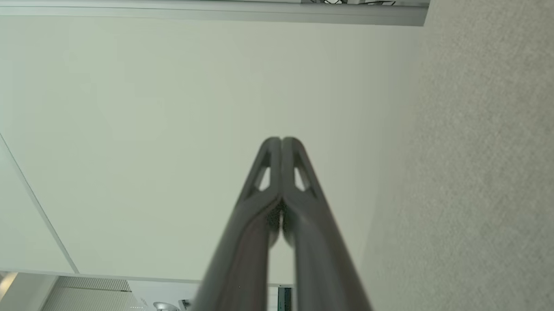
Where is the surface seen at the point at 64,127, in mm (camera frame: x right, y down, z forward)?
(-522, -69, 820)

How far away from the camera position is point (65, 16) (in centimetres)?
63.9

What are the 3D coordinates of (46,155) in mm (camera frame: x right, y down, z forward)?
(-606, -2, 880)

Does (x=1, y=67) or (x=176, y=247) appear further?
(x=176, y=247)

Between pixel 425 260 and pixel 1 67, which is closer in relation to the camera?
pixel 425 260

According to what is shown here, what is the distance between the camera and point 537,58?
0.556ft

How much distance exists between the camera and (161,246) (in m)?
1.120

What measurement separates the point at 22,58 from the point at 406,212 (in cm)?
81.5

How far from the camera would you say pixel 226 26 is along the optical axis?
0.642 meters

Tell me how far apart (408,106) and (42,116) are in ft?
2.738

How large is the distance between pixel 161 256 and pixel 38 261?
45.4cm

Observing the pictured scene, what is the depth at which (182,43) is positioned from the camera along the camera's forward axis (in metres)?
0.667

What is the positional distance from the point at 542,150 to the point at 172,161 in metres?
0.820

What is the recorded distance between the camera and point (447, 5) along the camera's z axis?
0.276 meters

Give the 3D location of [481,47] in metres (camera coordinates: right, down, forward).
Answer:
(0.142, -0.075, 0.219)

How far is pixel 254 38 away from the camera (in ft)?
2.146

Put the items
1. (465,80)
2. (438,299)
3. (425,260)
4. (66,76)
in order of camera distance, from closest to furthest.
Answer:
(465,80) < (438,299) < (425,260) < (66,76)

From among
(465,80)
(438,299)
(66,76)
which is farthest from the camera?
(66,76)

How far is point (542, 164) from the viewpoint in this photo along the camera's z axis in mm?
168

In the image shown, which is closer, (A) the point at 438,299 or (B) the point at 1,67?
(A) the point at 438,299

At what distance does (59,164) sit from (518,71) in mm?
1021

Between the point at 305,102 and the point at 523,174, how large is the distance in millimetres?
586

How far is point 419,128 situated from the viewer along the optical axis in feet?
1.076
